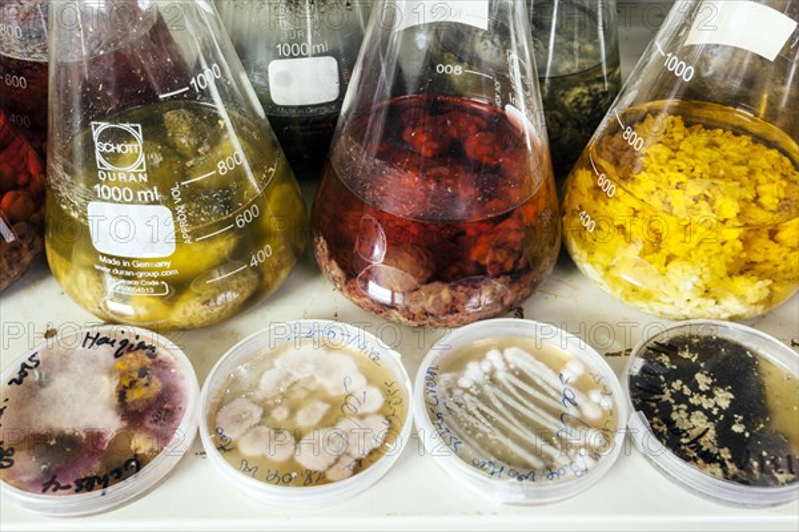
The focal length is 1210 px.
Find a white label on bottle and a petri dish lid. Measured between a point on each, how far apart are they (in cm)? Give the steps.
White label on bottle: pixel (132, 229), depth ≈ 54.5 cm
Petri dish lid: pixel (518, 410), depth ≈ 56.1 cm
Gap in the image plane ≈ 19.5 cm
Depth gap = 56.1 - 54.5 = 1.6 cm
Straight-line distance = √(gap in the image plane² + depth gap²) = √(19.5² + 1.6²) = 19.6 cm
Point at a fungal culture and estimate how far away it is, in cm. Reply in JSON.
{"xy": [308, 412], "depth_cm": 55.9}
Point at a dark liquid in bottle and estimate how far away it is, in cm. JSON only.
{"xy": [436, 213], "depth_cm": 54.5}
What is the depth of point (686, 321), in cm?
59.6
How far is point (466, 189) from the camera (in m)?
0.548
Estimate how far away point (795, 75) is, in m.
0.569
